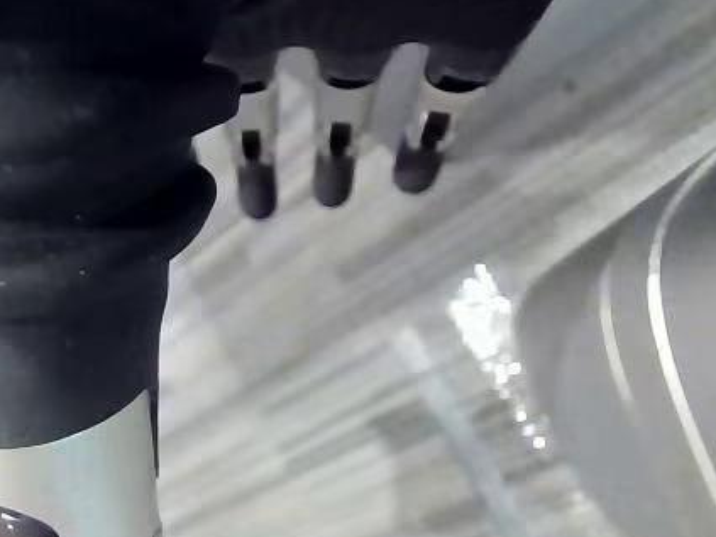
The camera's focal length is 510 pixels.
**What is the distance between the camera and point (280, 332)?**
In camera coordinates, point (280, 332) has a depth of 69.0 centimeters.

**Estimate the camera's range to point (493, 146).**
Point (493, 146) has a depth from the camera of 58.9 centimeters.

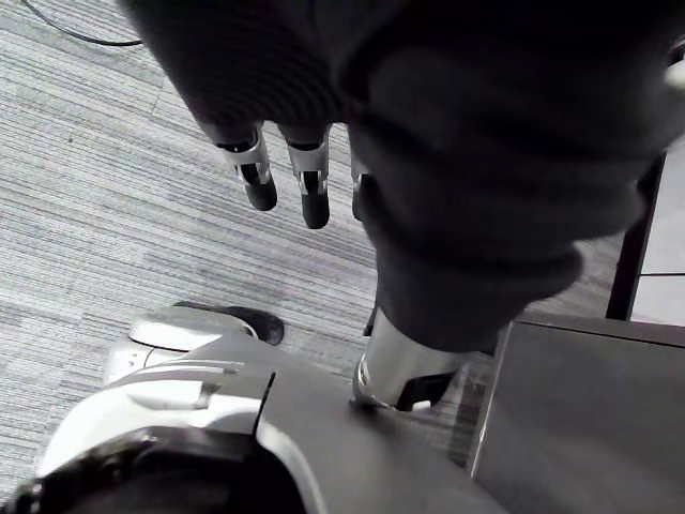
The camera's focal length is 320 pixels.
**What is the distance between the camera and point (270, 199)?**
In camera coordinates, point (270, 199) has a depth of 19.1 centimeters.

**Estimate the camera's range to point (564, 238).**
Point (564, 238) has a depth from the camera of 6.1 centimeters.

